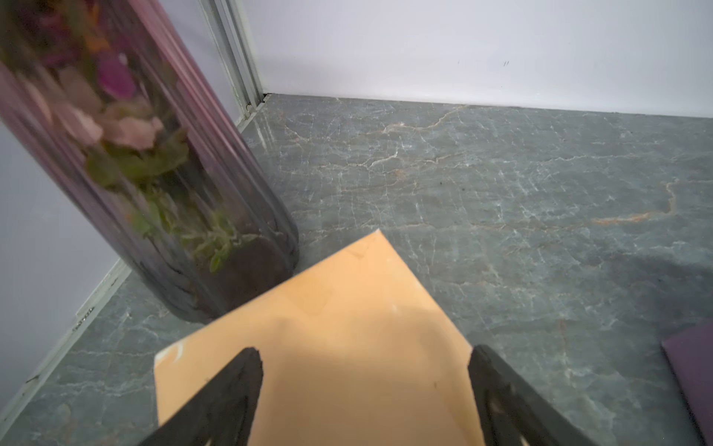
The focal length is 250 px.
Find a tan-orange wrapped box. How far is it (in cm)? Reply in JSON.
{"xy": [327, 309], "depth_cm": 12.6}
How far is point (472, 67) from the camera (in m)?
0.358
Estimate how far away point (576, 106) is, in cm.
35.0
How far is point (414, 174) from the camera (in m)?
0.278
